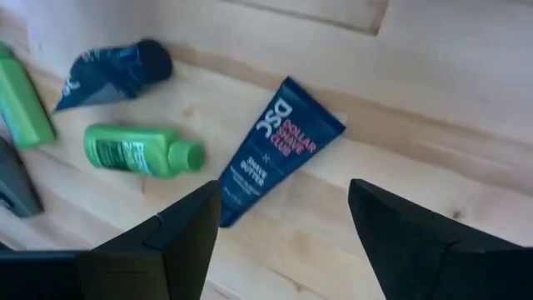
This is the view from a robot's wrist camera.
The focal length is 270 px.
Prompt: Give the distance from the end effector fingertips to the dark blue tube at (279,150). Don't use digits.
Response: six centimetres

